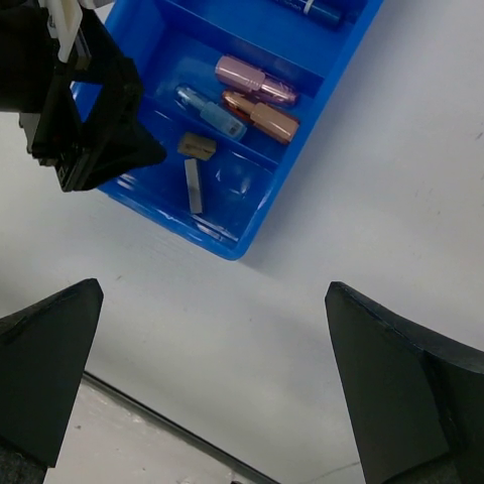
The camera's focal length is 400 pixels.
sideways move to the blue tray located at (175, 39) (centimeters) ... left 4.9
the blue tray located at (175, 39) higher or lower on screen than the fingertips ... higher
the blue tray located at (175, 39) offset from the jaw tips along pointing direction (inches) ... 13.2
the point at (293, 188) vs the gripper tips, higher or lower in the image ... higher
